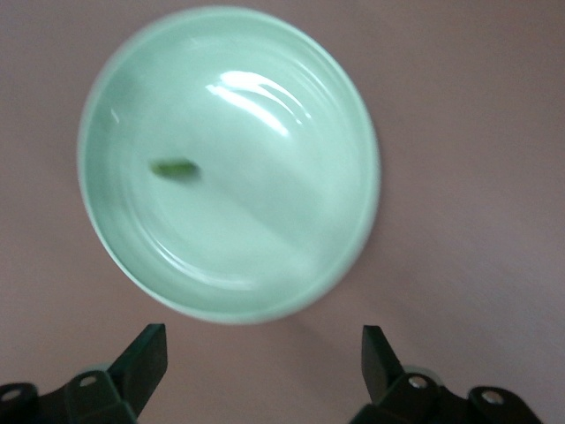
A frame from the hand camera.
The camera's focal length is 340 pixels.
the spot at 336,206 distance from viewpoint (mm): 225
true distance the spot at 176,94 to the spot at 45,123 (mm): 115
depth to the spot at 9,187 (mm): 277
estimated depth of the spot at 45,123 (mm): 263
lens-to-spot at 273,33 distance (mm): 209
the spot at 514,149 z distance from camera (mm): 217
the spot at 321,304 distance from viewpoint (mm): 254
